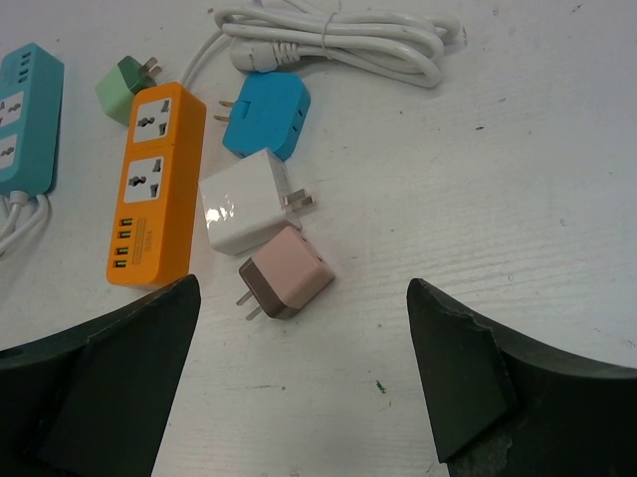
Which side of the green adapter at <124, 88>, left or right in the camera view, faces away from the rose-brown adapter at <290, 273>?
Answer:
left
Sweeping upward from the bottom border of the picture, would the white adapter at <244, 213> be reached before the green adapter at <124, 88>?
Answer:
yes
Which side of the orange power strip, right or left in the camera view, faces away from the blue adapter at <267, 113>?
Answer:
left
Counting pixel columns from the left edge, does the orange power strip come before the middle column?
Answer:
yes
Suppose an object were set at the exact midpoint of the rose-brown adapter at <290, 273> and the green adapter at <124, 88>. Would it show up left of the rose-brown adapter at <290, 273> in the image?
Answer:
yes
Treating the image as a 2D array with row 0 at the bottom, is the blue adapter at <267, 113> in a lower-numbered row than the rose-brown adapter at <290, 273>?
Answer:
no
